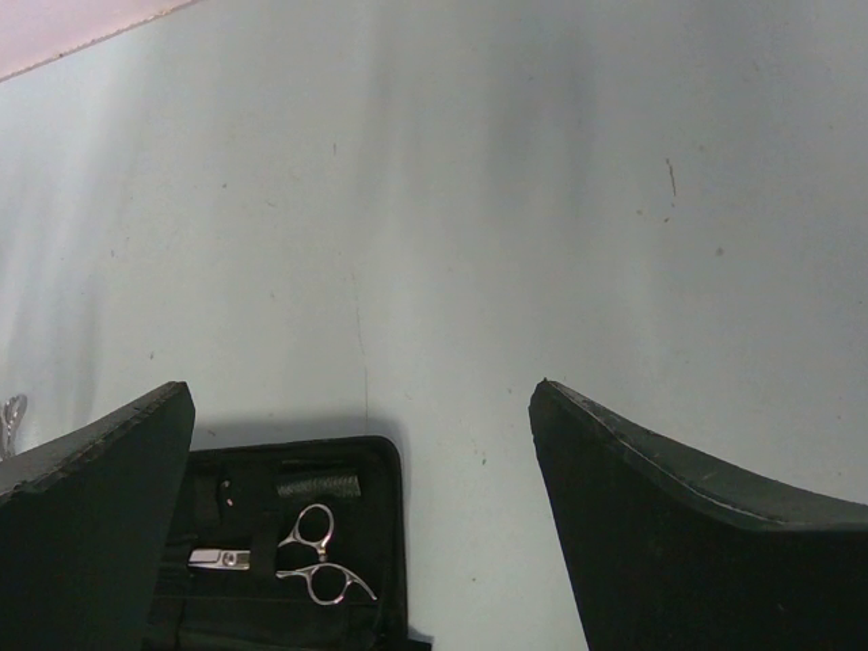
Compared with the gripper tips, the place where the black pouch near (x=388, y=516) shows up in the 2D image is lower.
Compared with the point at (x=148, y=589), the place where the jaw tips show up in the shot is higher.
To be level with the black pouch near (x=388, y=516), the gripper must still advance 4cm.
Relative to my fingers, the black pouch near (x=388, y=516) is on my right.
